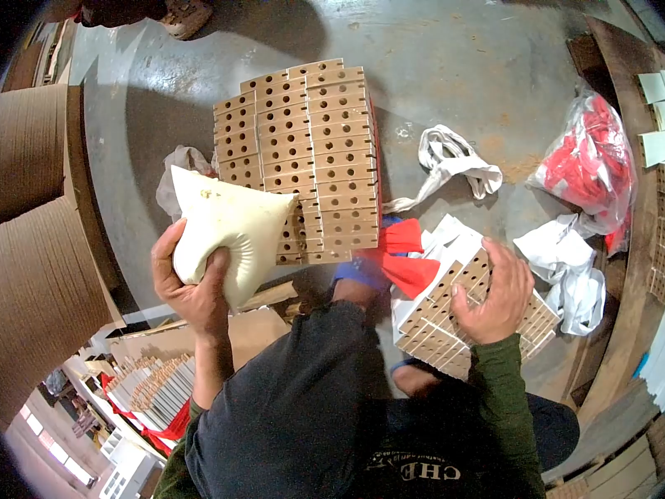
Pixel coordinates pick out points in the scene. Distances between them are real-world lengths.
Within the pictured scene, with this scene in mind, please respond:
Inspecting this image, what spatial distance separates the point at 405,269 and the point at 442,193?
0.195m

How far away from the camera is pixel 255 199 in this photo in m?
0.215

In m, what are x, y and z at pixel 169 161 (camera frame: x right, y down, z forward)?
(-0.340, -0.183, 0.428)

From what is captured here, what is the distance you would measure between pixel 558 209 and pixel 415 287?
0.380 metres

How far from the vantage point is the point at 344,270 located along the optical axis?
46.0cm

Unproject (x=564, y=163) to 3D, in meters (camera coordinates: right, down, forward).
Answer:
(0.387, -0.150, 0.277)

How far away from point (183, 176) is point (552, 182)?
53.2cm

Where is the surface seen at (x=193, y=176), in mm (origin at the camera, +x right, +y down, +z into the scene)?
(-112, -59, 178)

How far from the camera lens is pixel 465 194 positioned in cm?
40.8

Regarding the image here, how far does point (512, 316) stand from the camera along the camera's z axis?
0.246m

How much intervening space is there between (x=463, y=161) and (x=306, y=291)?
37.4 centimetres

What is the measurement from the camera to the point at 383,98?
383 millimetres

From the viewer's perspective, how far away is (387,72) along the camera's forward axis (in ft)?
1.190

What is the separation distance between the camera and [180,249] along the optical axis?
0.189 m

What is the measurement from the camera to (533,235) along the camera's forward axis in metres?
0.390

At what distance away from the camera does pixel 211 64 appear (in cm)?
40.8

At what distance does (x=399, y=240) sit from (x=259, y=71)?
0.421 meters
